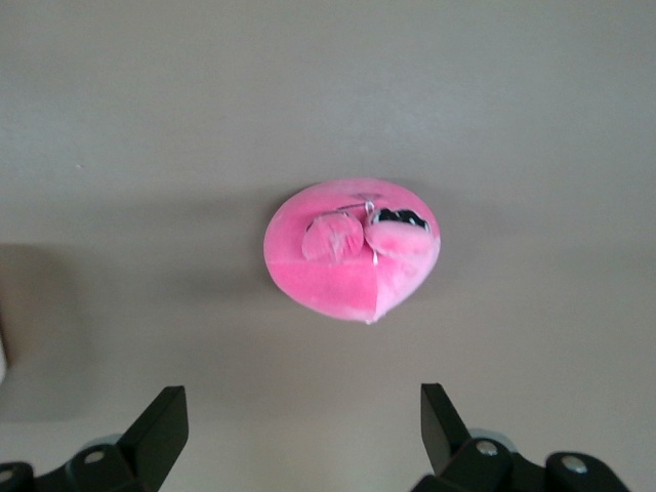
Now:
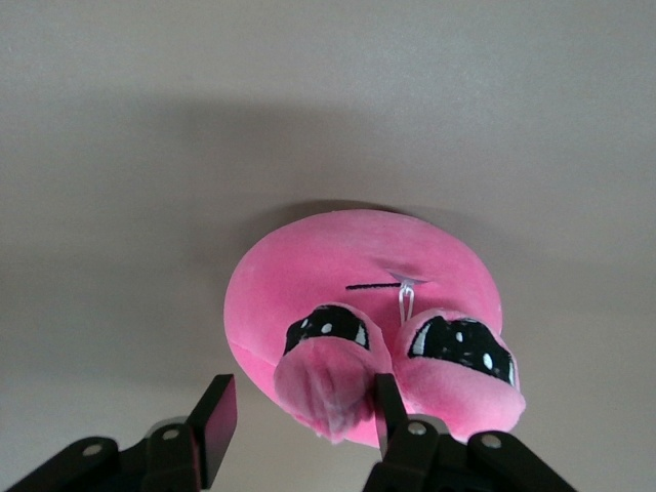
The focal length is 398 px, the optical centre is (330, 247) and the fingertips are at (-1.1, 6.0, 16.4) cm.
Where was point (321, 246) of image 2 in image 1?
[319, 193]
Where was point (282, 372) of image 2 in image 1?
[305, 239]
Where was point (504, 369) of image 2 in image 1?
[422, 224]
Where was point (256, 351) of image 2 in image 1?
[289, 259]
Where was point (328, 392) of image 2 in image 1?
[330, 233]
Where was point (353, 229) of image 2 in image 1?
[336, 184]
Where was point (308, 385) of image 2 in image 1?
[319, 236]
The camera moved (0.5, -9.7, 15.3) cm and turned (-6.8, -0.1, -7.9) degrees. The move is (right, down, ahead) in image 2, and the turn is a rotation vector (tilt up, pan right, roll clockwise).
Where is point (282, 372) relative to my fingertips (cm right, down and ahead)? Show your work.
In image 1: (305, 239)
Lens distortion: small
With the camera's turn undone = (305, 239) rotated by (6.8, 0.1, 7.9) degrees = (310, 188)
Disparity in y = 188 − 372 = -184 px
Pixels from centre = 188 − 247 = -59 px
Depth = (focal length × move down − pixels from centre × move ahead) ÷ disparity = (398 × (-9.7) − (-59) × 15.3) ÷ (-184) = (-3860.6 − (-902.7)) ÷ (-184) = -2957.9 ÷ (-184) = 16.1 cm
Right of the camera = (x − centre x) × depth ÷ focal length = (282 − 330) × 16.1 ÷ 398 = -1.9 cm
Down from the camera = (y − centre y) × depth ÷ focal length = (372 − 247) × 16.1 ÷ 398 = 5.1 cm
From the fingertips = (right, down, depth) − fingertips = (-1.9, 5.1, 16.1) − (-1.1, 6.0, 16.4) = (-0.8, -0.9, -0.3) cm
Is that point where the fingertips would close? yes
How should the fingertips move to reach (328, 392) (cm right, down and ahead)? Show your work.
In image 1: (330, 233)
Lens distortion: small
With the camera's turn undone = (330, 233) rotated by (6.8, 0.1, 7.9) degrees = (336, 186)
Disparity in y = 186 − 392 = -206 px
Pixels from centre = 186 − 247 = -61 px
Depth = (focal length × move down − pixels from centre × move ahead) ÷ disparity = (398 × (-9.7) − (-61) × 15.3) ÷ (-206) = (-3860.6 − (-933.3)) ÷ (-206) = -2927.3 ÷ (-206) = 14.2 cm
Right of the camera = (x − centre x) × depth ÷ focal length = (328 − 330) × 14.2 ÷ 398 = -0.1 cm
Down from the camera = (y − centre y) × depth ÷ focal length = (392 − 247) × 14.2 ÷ 398 = 5.2 cm
From the fingertips = (right, down, depth) − fingertips = (-0.1, 5.2, 14.2) − (-1.1, 6.0, 16.4) = (1.0, -0.8, -2.2) cm
Is that point where the fingertips would close? maybe
